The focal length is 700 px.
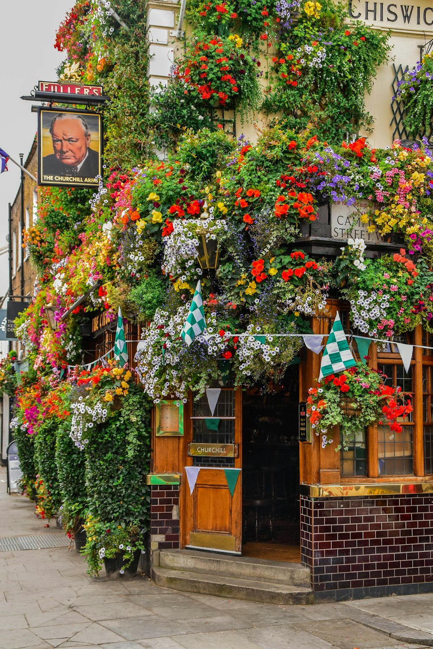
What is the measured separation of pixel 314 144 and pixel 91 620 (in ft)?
19.8

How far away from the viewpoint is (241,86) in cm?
1002

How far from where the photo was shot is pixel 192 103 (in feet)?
33.1

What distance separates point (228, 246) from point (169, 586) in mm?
4274

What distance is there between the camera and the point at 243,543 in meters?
10.3

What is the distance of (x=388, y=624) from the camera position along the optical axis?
727 centimetres

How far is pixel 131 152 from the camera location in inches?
419

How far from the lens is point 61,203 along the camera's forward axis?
1374cm

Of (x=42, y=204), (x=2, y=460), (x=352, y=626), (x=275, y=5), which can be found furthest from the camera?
(x=2, y=460)

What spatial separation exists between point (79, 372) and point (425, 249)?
6.22 metres

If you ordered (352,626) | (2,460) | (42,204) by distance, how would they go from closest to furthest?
1. (352,626)
2. (42,204)
3. (2,460)

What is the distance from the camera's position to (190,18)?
10297 mm

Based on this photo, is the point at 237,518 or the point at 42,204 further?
the point at 42,204

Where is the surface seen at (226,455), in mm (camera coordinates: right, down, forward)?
(128, 1717, 9227)

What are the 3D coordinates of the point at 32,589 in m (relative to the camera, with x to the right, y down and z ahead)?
(-2.34, 3.37, 8.93)

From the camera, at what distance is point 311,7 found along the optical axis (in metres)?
10.3

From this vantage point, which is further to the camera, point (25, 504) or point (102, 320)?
point (25, 504)

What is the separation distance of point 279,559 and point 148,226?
4635mm

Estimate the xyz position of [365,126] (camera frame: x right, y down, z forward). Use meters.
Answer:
(2.27, -3.02, 10.71)

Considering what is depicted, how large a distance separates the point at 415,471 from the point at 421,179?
12.3 feet

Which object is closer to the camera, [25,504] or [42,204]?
[42,204]

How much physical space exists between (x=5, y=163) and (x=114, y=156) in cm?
504

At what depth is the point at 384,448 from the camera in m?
8.98
